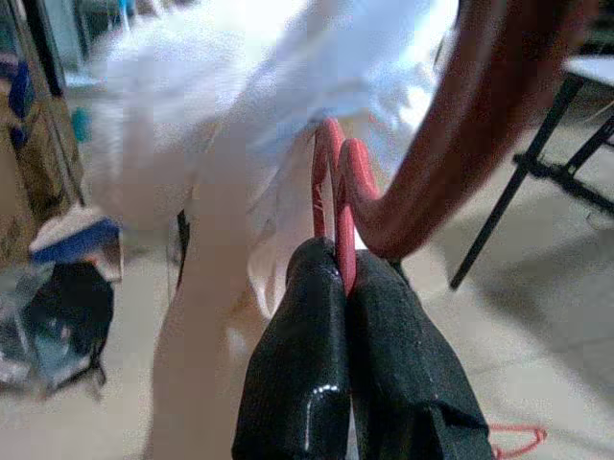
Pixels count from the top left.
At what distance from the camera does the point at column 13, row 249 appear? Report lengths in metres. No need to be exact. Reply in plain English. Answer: Measured from the camera, the point at column 13, row 249 is 0.88 m away.
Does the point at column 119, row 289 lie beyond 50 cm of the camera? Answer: Yes
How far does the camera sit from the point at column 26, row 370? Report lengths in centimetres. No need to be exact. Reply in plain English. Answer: Relative to the camera, the point at column 26, row 370 sits at a depth of 77 cm.
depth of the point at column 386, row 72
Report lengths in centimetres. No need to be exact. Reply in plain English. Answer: The distance between the lens and the point at column 386, row 72 is 11 cm.
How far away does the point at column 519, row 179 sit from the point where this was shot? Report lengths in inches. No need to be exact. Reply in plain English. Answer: From the lens, the point at column 519, row 179 is about 37 in away.
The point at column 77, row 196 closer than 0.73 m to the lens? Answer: No
